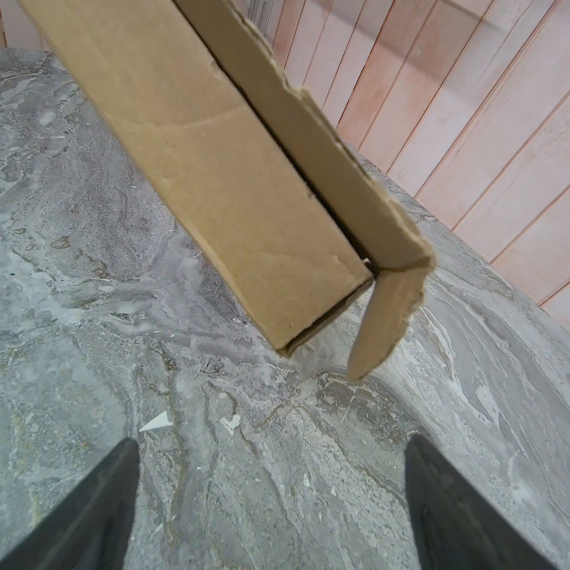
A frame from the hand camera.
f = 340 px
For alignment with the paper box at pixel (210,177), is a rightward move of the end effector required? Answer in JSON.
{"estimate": false}
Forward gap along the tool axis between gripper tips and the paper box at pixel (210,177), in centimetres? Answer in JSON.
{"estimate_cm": 6.2}
